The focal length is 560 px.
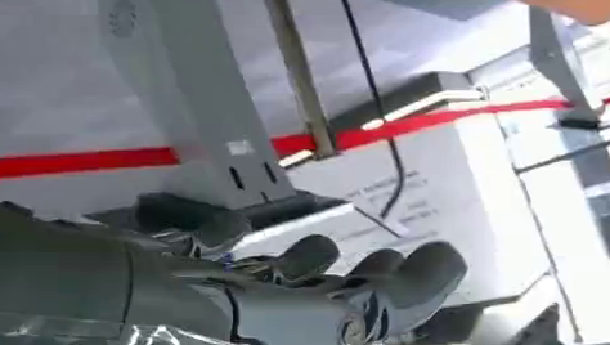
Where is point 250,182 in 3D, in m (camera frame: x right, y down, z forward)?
(-0.108, 0.017, 1.098)

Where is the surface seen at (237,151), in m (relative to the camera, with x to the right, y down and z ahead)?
(-0.135, -0.044, 1.110)

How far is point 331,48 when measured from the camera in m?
3.517

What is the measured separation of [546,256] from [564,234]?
269 millimetres

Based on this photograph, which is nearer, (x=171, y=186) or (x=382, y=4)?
(x=171, y=186)

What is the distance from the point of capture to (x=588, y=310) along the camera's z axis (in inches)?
206.48

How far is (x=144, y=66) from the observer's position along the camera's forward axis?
111.7cm

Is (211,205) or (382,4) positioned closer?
(211,205)

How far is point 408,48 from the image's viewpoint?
13.715ft

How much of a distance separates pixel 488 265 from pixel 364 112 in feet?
5.825

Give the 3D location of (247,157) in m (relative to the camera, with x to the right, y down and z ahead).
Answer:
(-0.116, -0.031, 1.122)

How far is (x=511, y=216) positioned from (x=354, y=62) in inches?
91.29

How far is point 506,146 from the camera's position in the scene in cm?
539.1

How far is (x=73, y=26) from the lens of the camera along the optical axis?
215.3 centimetres

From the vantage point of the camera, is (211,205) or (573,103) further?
(573,103)

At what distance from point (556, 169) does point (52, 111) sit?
14.288ft

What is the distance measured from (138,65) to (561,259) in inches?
200.49

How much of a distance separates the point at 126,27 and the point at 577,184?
497.5 cm

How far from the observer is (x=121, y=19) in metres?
1.149

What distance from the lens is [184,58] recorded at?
1.095 meters

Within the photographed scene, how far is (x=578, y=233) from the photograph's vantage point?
5222mm
